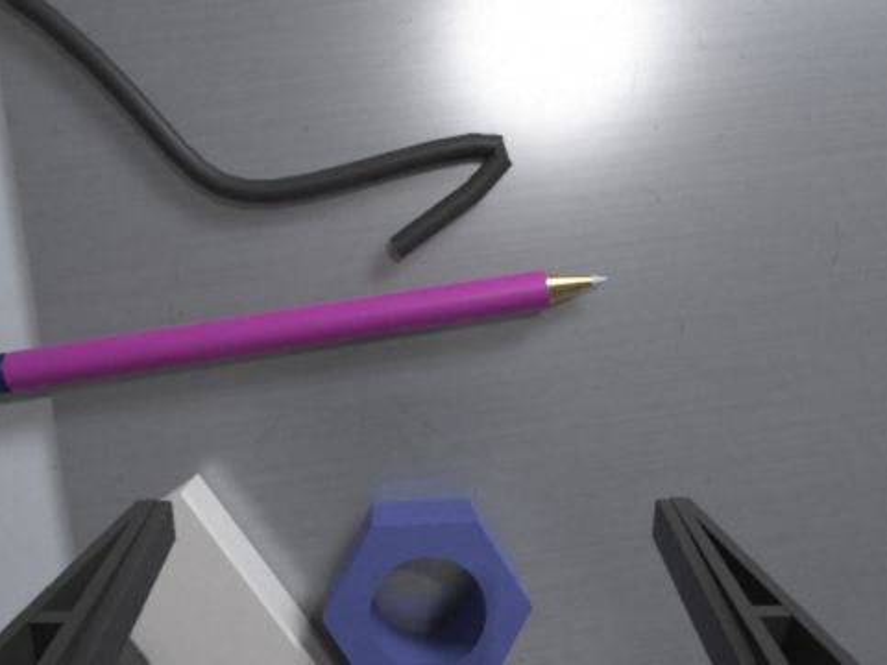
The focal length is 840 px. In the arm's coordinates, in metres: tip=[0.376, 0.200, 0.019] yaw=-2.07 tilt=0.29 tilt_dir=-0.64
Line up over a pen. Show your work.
Pen: pixel (254, 333)
Going straight down, the gripper lands at: (400, 414)
Error right in the picture: about -0.032 m
Error up in the picture: about 0.020 m
Picture right, in the arm's axes = (cos(yaw), sin(yaw)) = (cos(-2.07), sin(-2.07)) = (-0.479, -0.878)
Picture up, in the arm's axes = (-sin(yaw), cos(yaw)) = (0.878, -0.479)
Move = error right * picture right + error up * picture up = -0.032 * (-0.479, -0.878) + 0.020 * (0.878, -0.479) = (0.033, 0.019) m
Goal = tip + move = (0.376, 0.200) + (0.033, 0.019) = (0.409, 0.219) m
Distance to move = sqrt(0.033^2 + 0.019^2) = 0.038 m
Lined up to begin with (within 0.02 m)? 0.038 >= 0.02, so no
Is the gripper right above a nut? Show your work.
Nut: pixel (411, 538)
Going straight down, the gripper lands at: (400, 414)
Error right in the picture: about 0.001 m
Error up in the picture: about -0.023 m
Picture right, in the arm's axes = (cos(yaw), sin(yaw)) = (cos(-2.07), sin(-2.07)) = (-0.479, -0.878)
Picture up, in the arm's axes = (-sin(yaw), cos(yaw)) = (0.878, -0.479)
Move = error right * picture right + error up * picture up = 0.001 * (-0.479, -0.878) + (-0.023) * (0.878, -0.479) = (-0.021, 0.010) m
Goal = tip + move = (0.376, 0.200) + (-0.021, 0.010) = (0.355, 0.210) m
Distance to move = sqrt((-0.021)^2 + 0.010^2) = 0.023 m
Lined up (within 0.02 m)? 0.023 >= 0.02, so no
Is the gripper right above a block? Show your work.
Block: pixel (220, 597)
Going straight down, the gripper lands at: (400, 414)
Error right in the picture: about -0.039 m
Error up in the picture: about -0.036 m
Picture right, in the arm's axes = (cos(yaw), sin(yaw)) = (cos(-2.07), sin(-2.07)) = (-0.479, -0.878)
Picture up, in the arm's axes = (-sin(yaw), cos(yaw)) = (0.878, -0.479)
Move = error right * picture right + error up * picture up = -0.039 * (-0.479, -0.878) + (-0.036) * (0.878, -0.479) = (-0.013, 0.051) m
Goal = tip + move = (0.376, 0.200) + (-0.013, 0.051) = (0.363, 0.251) m
Distance to move = sqrt((-0.013)^2 + 0.051^2) = 0.053 m
Lined up (within 0.02 m)? 0.053 >= 0.02, so no
